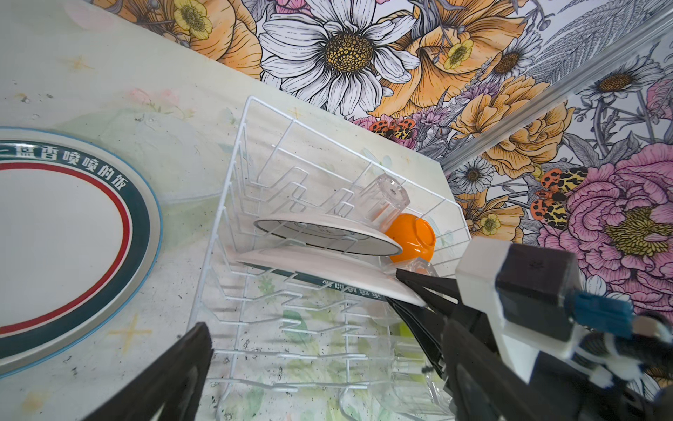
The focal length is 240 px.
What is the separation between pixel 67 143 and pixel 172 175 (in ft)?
0.317

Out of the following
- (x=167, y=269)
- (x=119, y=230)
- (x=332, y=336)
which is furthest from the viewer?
(x=332, y=336)

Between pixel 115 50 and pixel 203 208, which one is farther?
pixel 115 50

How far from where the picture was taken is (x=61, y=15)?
0.322 meters

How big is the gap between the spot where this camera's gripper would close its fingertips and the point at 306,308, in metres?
0.254

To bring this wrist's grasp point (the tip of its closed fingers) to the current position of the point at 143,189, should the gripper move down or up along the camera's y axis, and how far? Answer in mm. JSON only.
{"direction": "up", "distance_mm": 65}

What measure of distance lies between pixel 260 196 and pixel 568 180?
78.3 centimetres

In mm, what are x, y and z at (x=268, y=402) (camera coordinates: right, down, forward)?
(-66, 207, 262)

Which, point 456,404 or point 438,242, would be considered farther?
point 438,242

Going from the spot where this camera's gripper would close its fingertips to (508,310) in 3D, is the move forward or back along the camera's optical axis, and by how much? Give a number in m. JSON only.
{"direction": "forward", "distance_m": 0.026}

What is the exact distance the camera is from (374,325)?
0.386 meters

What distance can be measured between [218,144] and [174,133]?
0.059m

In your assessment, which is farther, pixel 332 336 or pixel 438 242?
pixel 438 242

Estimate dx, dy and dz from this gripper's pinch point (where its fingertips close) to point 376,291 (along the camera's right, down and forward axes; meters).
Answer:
(0.042, 0.020, 0.111)

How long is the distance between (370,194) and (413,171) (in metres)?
0.380

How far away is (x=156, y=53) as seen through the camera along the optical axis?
15.06 inches

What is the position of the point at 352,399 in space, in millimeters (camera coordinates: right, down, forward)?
(33, 245, 314)

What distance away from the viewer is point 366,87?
571 millimetres

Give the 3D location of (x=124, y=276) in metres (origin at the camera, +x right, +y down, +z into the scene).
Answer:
(-0.195, 0.066, 0.226)

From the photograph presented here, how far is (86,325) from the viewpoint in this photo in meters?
0.200

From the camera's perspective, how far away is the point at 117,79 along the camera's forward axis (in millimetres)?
327

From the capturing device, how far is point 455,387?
0.289 feet

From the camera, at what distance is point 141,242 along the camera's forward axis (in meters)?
0.243

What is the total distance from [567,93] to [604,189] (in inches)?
10.25

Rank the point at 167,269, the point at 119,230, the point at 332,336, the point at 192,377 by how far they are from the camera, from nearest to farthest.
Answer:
the point at 192,377 < the point at 119,230 < the point at 167,269 < the point at 332,336

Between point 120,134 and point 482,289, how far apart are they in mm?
403

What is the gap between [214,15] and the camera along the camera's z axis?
40.9 cm
